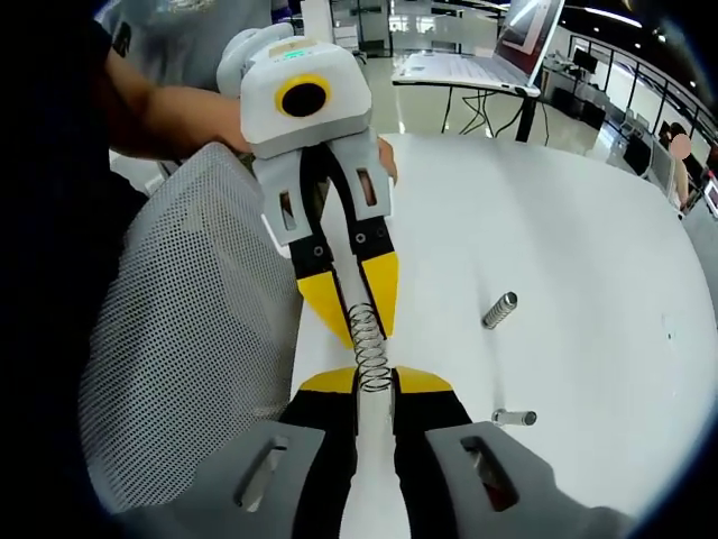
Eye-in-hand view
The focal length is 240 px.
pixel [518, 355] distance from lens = 19 cm
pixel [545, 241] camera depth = 26 cm
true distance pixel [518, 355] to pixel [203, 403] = 29 cm
